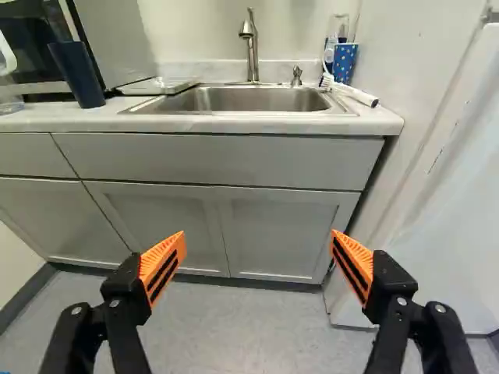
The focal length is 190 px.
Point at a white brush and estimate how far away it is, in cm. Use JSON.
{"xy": [357, 93], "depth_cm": 55.7}
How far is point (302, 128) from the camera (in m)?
0.445
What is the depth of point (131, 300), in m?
0.108
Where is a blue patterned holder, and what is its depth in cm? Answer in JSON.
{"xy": [343, 62], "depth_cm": 72.0}
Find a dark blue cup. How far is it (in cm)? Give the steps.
Position in the image: (76, 74)
Edge pixels: (64, 79), (93, 66)
Span in the image = √((93 - 64)² + (79 - 66)²) = 32 px
True span ≈ 8.5 cm
Distance from the camera = focal length · true span / span in the image = 190 · 8.5 / 32 = 50.5 cm
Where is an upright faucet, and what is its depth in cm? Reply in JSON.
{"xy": [251, 46], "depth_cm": 73.2}
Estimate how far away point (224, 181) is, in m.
0.549
